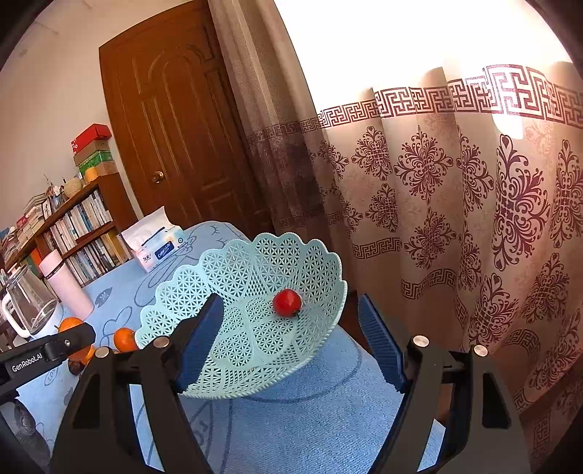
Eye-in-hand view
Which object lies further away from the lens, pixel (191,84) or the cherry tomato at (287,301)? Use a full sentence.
Given pixel (191,84) and the cherry tomato at (287,301), the farther one from the lens is pixel (191,84).
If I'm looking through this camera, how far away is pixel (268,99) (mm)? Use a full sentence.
From the viewpoint of this photo, pixel (268,99) is 756 mm away.
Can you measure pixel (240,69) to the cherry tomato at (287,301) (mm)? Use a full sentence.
The cherry tomato at (287,301) lies at a distance from pixel (240,69) of about 943 mm.
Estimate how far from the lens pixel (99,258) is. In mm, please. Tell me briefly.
The distance between the lens and pixel (99,258) is 1033 mm.
